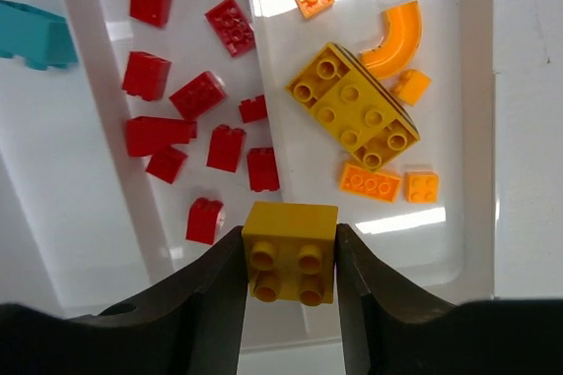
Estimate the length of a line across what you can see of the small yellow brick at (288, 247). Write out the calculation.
Actual size ≈ 3.5 cm
Edges: (286, 300), (291, 204)
Size in the image = √((291 − 286)² + (300 − 204)²) = 96 px
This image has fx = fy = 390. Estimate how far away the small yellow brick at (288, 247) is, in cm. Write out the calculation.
Depth = focal length × actual size ÷ size in the image = 390 × 3.5 ÷ 96 = 14.2 cm
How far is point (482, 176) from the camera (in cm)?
21.4
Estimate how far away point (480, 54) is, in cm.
19.0
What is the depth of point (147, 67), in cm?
18.9
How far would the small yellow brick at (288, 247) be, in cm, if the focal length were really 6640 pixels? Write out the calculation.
Depth = focal length × actual size ÷ size in the image = 6640 × 3.5 ÷ 96 = 242.1 cm
